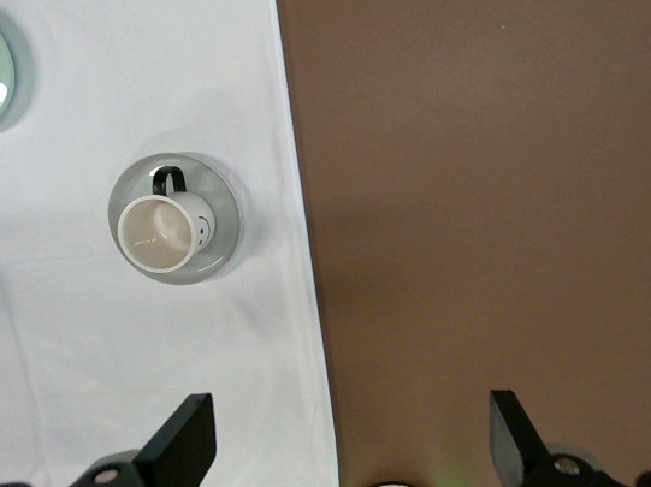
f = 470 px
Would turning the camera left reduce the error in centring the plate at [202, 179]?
Yes.
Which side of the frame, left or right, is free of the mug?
Right.
